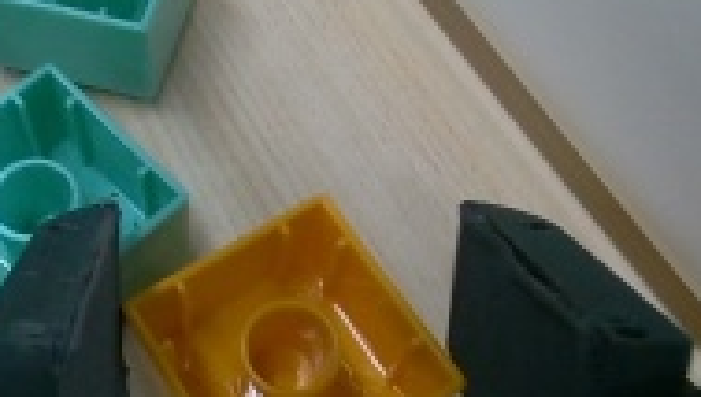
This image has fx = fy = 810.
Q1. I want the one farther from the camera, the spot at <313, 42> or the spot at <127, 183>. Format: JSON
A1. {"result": "spot at <313, 42>"}

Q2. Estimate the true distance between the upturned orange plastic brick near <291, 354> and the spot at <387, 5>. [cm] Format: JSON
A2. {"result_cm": 7.6}

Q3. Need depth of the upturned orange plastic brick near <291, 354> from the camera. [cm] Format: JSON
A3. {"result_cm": 11.8}

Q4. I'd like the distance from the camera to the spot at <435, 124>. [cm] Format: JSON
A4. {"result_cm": 14.8}

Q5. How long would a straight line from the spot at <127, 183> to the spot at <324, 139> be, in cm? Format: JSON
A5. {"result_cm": 4.1}

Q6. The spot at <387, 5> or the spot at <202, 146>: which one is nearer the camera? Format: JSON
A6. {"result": "spot at <202, 146>"}

